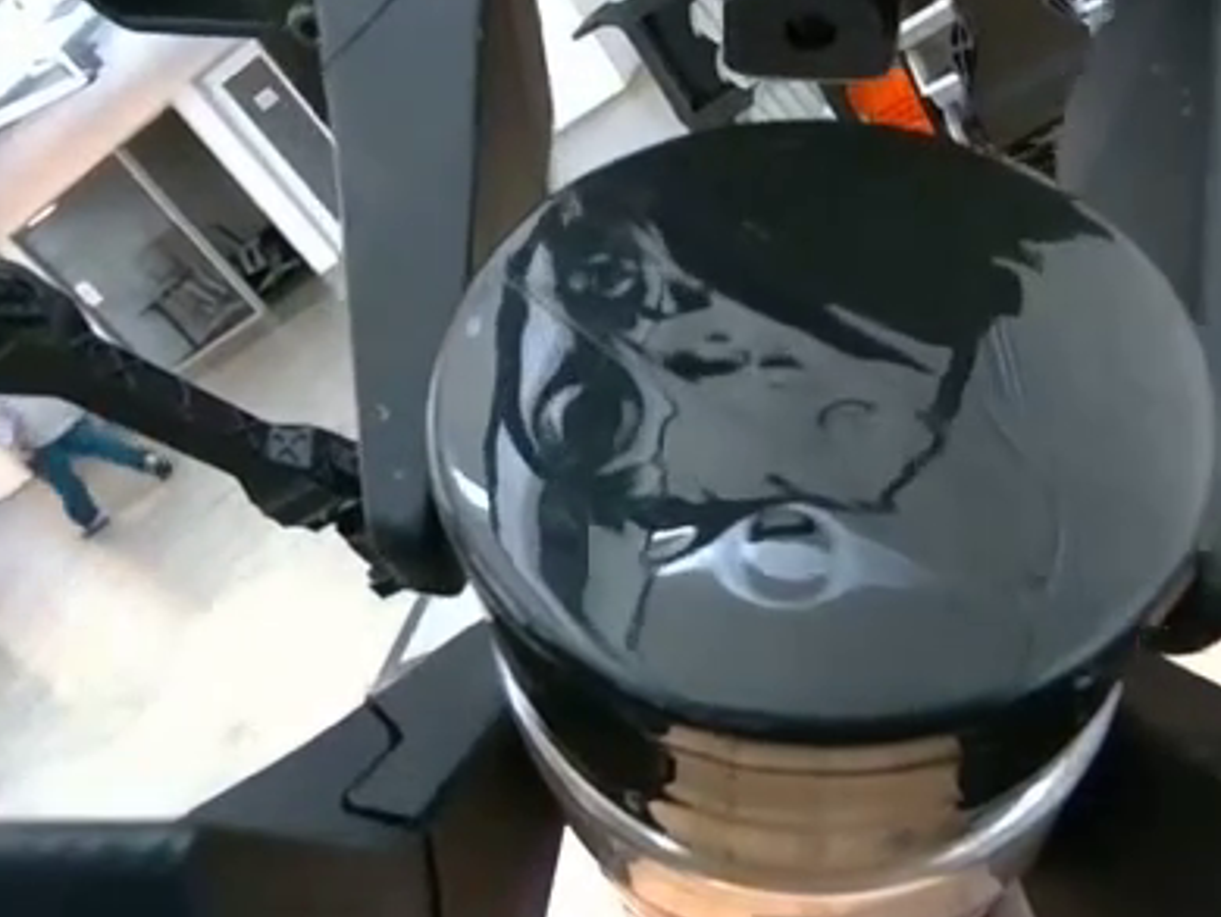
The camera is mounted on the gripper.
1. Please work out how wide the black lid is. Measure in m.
0.043
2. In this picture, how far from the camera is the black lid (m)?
0.054
